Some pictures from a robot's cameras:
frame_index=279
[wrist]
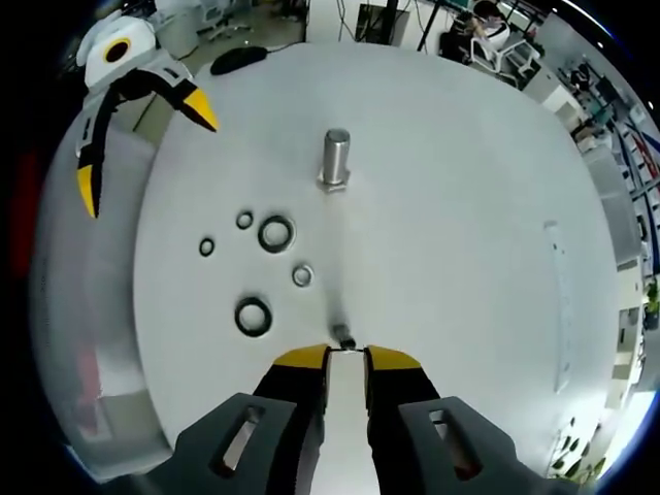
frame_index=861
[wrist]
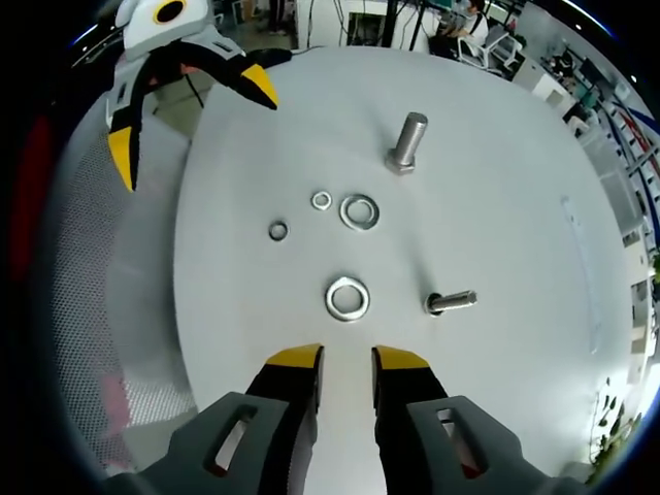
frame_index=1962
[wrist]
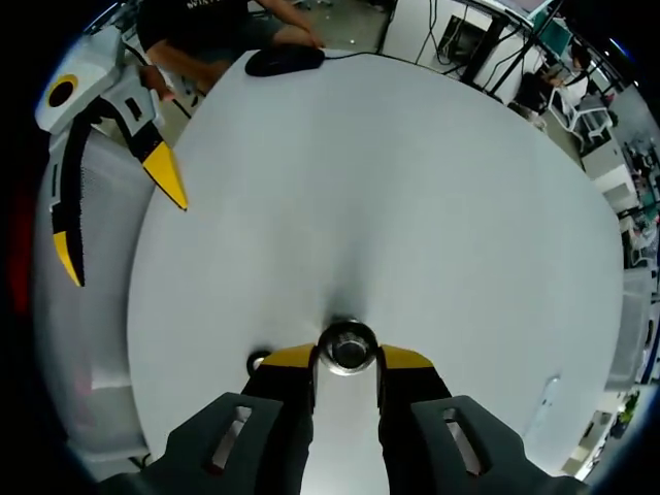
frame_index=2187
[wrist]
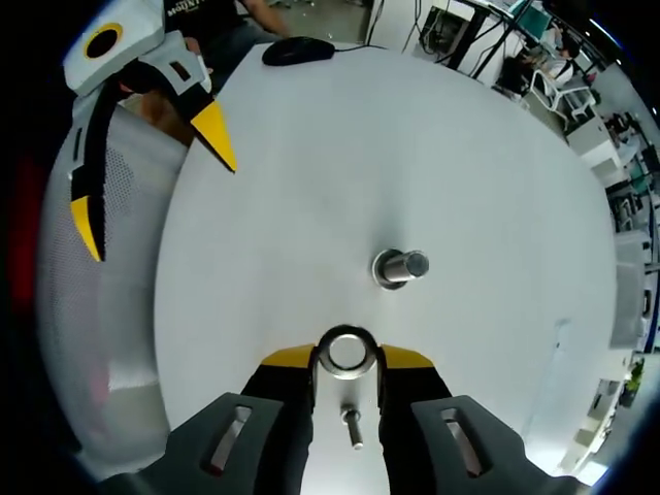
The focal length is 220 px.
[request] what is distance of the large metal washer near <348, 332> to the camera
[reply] 12.0 cm.
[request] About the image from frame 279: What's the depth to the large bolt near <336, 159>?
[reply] 16.4 cm.
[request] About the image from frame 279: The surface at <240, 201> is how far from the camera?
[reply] 19.9 cm.
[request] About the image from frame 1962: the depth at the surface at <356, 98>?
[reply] 21.9 cm.
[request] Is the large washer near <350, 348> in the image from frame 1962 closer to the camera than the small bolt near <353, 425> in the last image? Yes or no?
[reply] Yes.
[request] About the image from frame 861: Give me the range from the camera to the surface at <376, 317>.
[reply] 16.7 cm.
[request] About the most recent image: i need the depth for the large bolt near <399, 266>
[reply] 13.8 cm.
